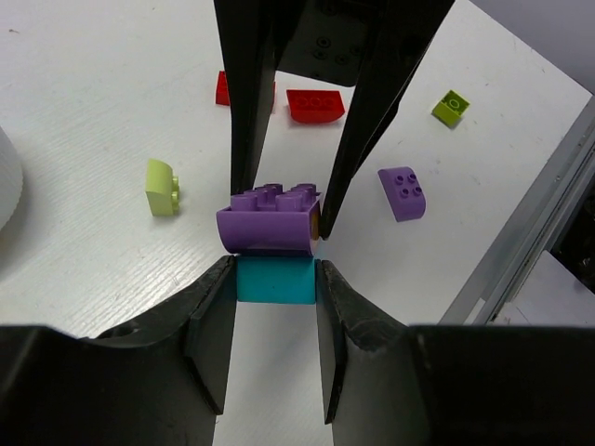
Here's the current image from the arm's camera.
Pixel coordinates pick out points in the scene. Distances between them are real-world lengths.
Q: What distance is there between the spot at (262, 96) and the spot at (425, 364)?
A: They're about 12.6 cm apart.
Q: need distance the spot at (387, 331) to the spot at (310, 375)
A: roughly 26.0 cm
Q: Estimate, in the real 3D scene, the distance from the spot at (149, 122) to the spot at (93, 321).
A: Just about 20.4 cm.
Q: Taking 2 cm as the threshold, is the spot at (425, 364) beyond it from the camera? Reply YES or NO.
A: YES
